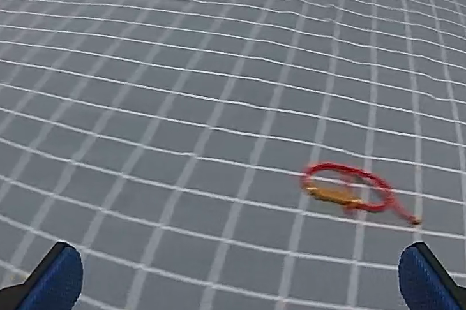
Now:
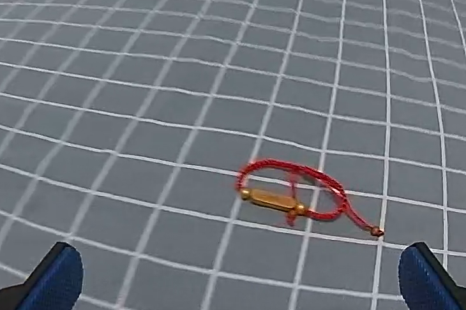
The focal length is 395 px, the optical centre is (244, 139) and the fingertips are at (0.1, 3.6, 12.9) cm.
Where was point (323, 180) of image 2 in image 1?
[372, 180]
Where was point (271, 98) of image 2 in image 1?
[323, 113]
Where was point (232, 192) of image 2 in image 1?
[298, 189]
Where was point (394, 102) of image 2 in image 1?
[421, 118]
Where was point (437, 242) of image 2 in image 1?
[460, 230]
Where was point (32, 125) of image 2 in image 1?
[113, 130]
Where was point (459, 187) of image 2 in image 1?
out of view
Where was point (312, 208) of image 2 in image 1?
[364, 201]
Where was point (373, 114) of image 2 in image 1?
[405, 128]
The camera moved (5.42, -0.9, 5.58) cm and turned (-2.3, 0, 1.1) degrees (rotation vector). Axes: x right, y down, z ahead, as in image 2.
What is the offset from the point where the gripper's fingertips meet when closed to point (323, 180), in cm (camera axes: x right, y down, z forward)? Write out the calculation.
Same point in image 1: (372, 180)
Lens distortion: too large to triangulate
Depth by eye ≈ 26.3 cm
Right of the camera = (x − centre x) × depth / focal length = (323 − 244) × 26.3 / 395 = 5.3 cm
Down from the camera = (y − centre y) × depth / focal length = (180 − 139) × 26.3 / 395 = 2.7 cm
From the fingertips = (right, down, depth) − fingertips = (5.3, 2.7, 26.3) − (0.1, 3.6, 12.9) = (5.2, -0.9, 13.4) cm
Is that point where the fingertips would close? no
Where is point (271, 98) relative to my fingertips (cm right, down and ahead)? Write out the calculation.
Same point in image 1: (323, 113)
Lens distortion: small
Corrected for the turn = (323, 113) rotated by (2.3, 0, -1.1) degrees = (323, 96)
Shift in x = 323 − 271 = 52 px
Pixels from centre = 323 − 244 = 79 px
Depth = (focal length × move right − pixels from centre × move ahead) / shift = (395 × 5.42 − 79 × 5.58) / 52 = (2140.9 − 440.82) / 52 = 1700.08 / 52 = 32.7 cm
Right of the camera = (x − centre x) × depth / focal length = (271 − 244) × 32.7 / 395 = 2.2 cm
Down from the camera = (y − centre y) × depth / focal length = (98 − 139) × 32.7 / 395 = -3.4 cm
From the fingertips = (right, down, depth) − fingertips = (2.2, -3.4, 32.7) − (0.1, 3.6, 12.9) = (2.1, -7.0, 19.8) cm
Is that point where the fingertips would close? no
